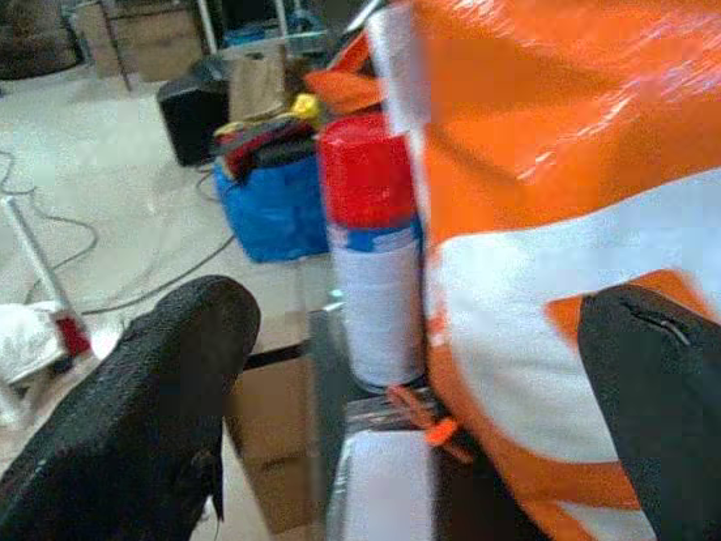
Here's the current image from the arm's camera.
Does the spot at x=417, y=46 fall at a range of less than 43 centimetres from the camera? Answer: yes
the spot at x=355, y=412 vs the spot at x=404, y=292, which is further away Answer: I'd go with the spot at x=355, y=412.
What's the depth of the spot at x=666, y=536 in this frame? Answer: Its depth is about 7.3 centimetres.
